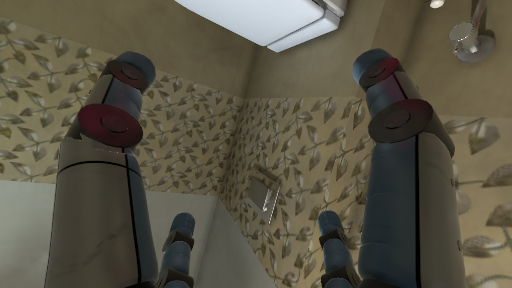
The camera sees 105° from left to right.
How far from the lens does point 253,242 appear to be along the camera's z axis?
771 mm

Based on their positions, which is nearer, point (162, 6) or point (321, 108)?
point (321, 108)

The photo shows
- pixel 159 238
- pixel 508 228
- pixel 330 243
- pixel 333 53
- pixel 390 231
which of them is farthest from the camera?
pixel 159 238

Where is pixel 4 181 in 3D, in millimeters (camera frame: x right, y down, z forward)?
(-993, 148, 784)

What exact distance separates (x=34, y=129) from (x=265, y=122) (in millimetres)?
930

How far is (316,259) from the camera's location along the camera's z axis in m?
0.556

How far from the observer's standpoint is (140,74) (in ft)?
0.294

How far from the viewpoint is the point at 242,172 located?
0.975 m

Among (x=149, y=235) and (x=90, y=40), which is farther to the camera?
(x=90, y=40)

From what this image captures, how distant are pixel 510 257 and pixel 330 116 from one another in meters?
0.417

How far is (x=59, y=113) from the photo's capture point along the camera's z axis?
2.677ft

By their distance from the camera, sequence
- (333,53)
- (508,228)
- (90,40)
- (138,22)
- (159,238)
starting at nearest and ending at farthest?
(508,228) < (333,53) < (90,40) < (138,22) < (159,238)

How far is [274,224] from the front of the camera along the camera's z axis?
0.681 m

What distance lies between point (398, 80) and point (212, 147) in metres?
1.095

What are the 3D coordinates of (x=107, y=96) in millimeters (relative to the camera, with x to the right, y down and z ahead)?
(-51, -16, 68)

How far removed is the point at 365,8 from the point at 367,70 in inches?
23.37

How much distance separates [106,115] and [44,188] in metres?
1.171

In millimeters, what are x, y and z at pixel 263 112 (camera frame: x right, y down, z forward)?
(34, -144, 907)

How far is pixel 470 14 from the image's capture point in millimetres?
453

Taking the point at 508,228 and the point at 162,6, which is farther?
the point at 162,6

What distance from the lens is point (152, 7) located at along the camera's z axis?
0.882m

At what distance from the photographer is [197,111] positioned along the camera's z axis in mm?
1052

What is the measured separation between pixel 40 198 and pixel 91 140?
3.923 ft
